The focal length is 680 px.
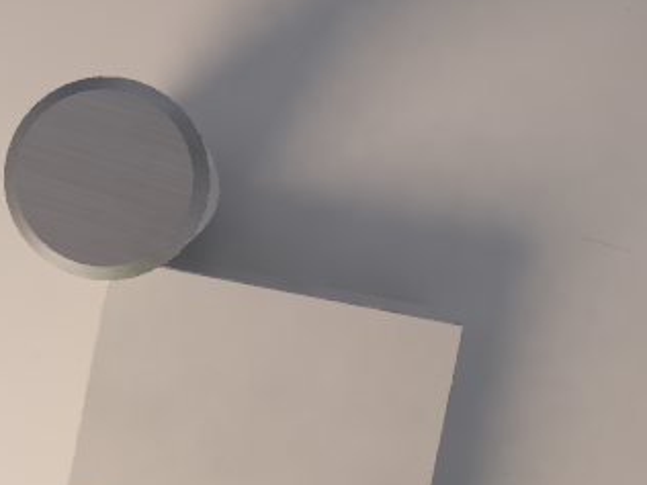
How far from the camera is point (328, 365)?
0.887ft

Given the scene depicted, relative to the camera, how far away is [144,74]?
0.971ft

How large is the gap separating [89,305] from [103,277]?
0.14 metres

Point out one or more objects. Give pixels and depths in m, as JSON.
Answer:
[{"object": "can", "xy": [109, 179], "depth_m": 0.168}, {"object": "box", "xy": [259, 438], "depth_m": 0.269}]

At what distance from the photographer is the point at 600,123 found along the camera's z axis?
325 mm

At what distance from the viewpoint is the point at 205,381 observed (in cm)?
26.5

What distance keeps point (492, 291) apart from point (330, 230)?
0.08 metres

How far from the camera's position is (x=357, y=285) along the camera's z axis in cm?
31.5

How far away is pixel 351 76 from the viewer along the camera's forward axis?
1.011 feet

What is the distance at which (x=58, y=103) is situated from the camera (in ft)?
0.54

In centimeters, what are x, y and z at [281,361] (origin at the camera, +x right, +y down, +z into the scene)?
(-1.7, 4.6, 26.8)

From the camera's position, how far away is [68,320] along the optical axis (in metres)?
0.30

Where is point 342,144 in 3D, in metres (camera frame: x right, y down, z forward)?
(0.009, -0.044, 0.310)
